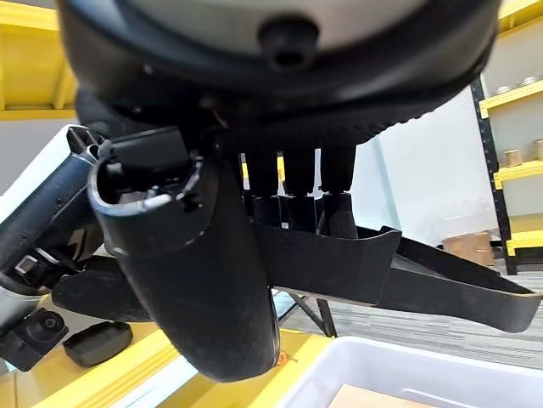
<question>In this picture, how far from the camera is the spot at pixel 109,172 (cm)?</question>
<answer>6.0 cm</answer>
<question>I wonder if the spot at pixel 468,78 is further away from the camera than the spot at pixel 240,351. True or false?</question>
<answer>False</answer>
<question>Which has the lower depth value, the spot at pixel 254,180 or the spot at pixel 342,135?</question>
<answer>The spot at pixel 342,135</answer>
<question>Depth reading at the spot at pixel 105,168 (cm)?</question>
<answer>6.1 cm</answer>
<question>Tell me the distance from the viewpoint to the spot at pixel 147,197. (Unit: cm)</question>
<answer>5.8 cm</answer>
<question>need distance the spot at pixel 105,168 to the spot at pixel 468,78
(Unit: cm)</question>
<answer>8.4 cm</answer>
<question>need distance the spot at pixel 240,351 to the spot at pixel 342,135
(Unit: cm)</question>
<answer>6.9 cm</answer>
